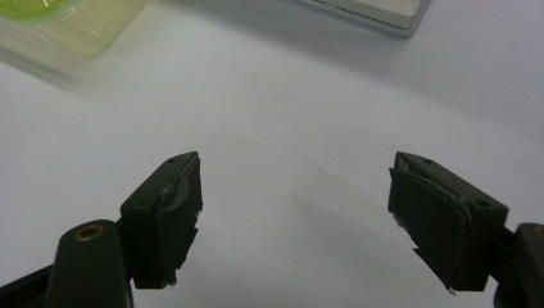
pixel (444, 50) distance to camera:
18.0 centimeters.
excess range of pixel (492, 53) relative to pixel (200, 266):
2.9 centimeters.
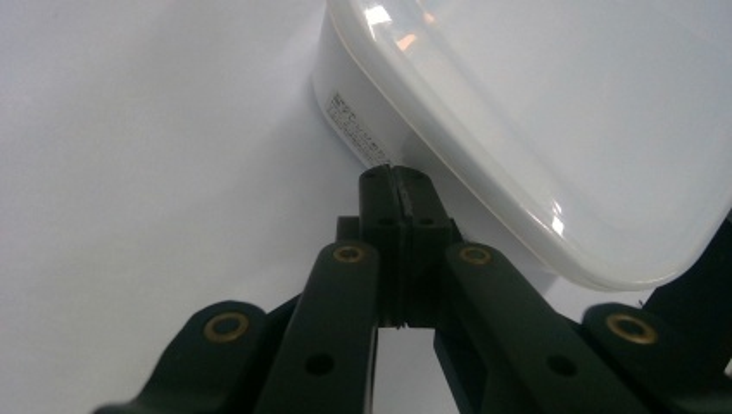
pixel (304, 21) distance to camera:
13.7 centimeters.
excess range of pixel (663, 299) relative to pixel (282, 169):
4.4 centimeters.
